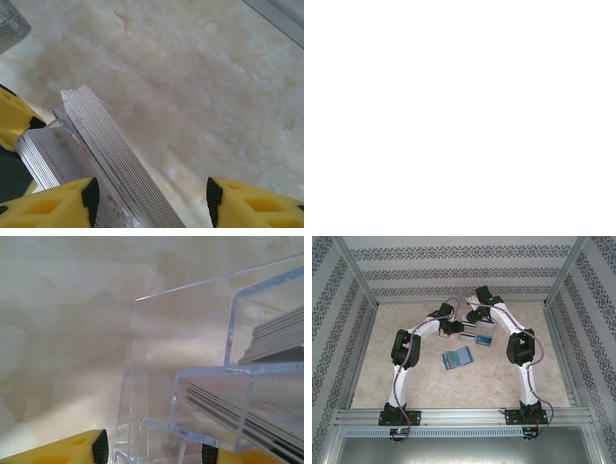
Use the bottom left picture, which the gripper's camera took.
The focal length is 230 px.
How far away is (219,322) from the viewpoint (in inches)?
6.06

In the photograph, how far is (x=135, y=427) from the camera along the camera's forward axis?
127mm

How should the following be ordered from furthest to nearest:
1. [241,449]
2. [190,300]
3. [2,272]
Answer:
[190,300]
[2,272]
[241,449]

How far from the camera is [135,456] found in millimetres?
126

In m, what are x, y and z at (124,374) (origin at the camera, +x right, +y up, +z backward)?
(-0.015, -0.013, -0.122)

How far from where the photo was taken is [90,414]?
0.11 meters

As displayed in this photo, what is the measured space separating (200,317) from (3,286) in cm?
10.5

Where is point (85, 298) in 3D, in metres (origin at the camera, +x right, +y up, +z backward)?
(-0.031, 0.024, -0.109)

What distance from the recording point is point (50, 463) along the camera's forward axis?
7.1 cm

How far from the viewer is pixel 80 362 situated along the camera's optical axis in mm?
110

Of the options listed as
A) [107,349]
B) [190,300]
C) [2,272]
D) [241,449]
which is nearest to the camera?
[241,449]

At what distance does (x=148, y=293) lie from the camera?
12.6 cm

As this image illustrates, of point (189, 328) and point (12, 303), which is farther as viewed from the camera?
point (189, 328)

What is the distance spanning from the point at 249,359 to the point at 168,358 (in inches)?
2.93

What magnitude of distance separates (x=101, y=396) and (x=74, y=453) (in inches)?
1.87

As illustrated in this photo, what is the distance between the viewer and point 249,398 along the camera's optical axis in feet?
0.20

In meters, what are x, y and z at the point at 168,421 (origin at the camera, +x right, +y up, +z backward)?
(0.009, -0.042, -0.135)

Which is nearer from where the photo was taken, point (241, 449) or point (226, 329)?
point (241, 449)

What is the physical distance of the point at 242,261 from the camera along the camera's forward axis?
161mm

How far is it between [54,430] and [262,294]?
0.17 m

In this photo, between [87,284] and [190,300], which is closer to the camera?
[87,284]

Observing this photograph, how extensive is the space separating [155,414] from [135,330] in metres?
0.05

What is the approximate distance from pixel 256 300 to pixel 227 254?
0.141ft
